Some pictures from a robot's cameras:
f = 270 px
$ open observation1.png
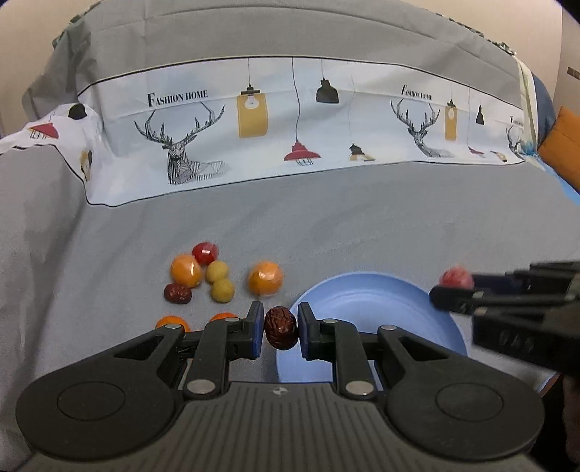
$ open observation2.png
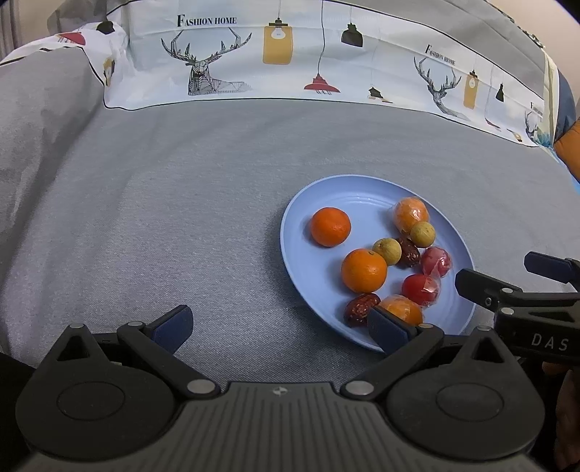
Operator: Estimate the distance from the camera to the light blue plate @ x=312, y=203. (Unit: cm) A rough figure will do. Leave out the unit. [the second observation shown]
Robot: 26
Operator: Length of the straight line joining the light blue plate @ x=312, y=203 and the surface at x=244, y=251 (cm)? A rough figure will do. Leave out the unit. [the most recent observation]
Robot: 8
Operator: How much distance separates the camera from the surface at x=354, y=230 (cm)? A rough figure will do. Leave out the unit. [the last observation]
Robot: 26
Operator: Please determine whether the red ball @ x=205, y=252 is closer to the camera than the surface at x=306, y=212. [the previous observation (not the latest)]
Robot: yes
